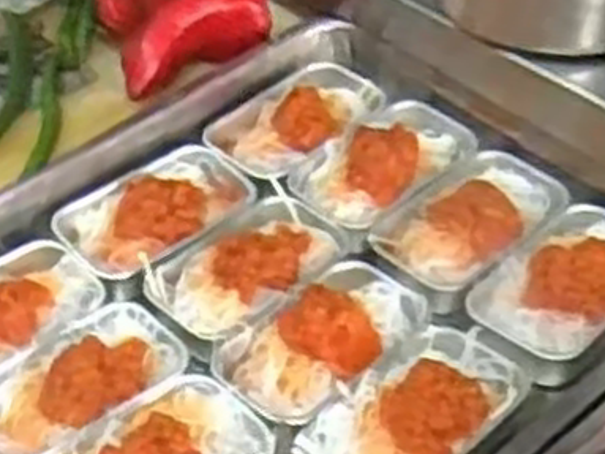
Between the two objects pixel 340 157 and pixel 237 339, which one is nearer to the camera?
pixel 237 339

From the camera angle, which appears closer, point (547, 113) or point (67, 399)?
point (67, 399)

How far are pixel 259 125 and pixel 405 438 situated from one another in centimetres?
27.2

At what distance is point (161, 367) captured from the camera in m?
0.624

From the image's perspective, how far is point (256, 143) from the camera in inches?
30.15

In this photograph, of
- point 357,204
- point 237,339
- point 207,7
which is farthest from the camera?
point 207,7

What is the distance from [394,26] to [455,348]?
26.9 centimetres

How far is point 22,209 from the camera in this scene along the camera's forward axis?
2.325 feet

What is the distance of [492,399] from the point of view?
2.007ft

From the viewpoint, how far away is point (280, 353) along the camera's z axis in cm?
63.1

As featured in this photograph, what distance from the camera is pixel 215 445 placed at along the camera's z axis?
589mm

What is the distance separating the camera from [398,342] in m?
0.639

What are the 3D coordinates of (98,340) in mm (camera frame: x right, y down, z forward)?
(-109, 61, 634)

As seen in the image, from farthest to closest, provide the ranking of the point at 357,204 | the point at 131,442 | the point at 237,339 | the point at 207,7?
the point at 207,7, the point at 357,204, the point at 237,339, the point at 131,442

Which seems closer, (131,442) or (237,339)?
(131,442)

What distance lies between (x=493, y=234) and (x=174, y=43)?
0.256 m

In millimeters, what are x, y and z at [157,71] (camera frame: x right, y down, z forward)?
(-98, -104, 797)

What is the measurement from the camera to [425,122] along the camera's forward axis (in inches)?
30.54

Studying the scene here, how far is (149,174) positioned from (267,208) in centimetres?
7.6

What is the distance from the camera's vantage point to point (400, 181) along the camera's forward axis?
73.0 centimetres

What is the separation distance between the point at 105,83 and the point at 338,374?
0.313 meters

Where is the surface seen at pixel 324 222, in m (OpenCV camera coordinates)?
(0.013, -0.003, 0.712)

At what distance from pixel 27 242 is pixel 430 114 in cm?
27.1
